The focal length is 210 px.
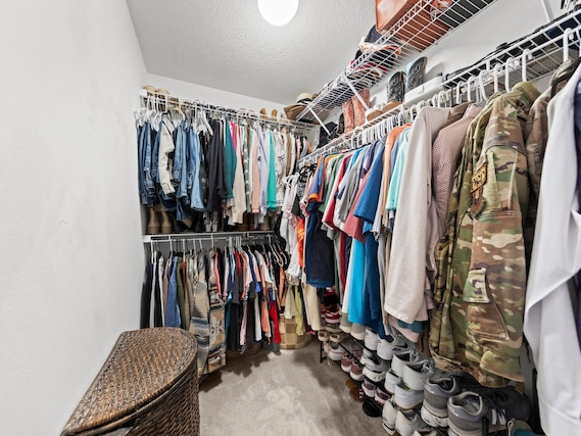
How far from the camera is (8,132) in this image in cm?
39

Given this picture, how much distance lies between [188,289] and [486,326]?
1.55 metres

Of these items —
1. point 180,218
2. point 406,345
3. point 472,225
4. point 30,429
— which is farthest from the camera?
point 180,218

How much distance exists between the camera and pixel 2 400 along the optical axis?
0.35 m

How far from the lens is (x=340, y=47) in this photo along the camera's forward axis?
1.60 meters

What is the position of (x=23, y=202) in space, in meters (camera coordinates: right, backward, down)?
(-0.56, -0.42, -0.03)

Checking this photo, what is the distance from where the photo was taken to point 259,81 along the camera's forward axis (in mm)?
1934

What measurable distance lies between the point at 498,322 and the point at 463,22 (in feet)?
4.51

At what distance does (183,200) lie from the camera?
1515 millimetres

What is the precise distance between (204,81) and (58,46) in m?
1.56

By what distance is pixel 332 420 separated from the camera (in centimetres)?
126

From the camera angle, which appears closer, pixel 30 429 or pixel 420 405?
pixel 30 429

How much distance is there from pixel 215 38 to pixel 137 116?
78cm

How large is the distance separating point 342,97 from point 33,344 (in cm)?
209

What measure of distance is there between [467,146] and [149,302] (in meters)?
1.82

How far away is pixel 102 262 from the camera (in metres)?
0.75

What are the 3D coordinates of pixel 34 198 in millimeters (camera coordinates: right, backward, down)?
(-578, -444, -43)

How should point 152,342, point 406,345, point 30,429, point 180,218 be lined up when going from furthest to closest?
1. point 180,218
2. point 406,345
3. point 152,342
4. point 30,429

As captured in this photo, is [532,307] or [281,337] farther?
[281,337]

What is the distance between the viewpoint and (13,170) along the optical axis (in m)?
0.39

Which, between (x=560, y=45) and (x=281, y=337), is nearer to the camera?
(x=560, y=45)

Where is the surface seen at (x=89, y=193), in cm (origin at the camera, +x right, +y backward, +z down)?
(-68, -68, -8)

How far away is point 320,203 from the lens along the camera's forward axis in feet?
4.10
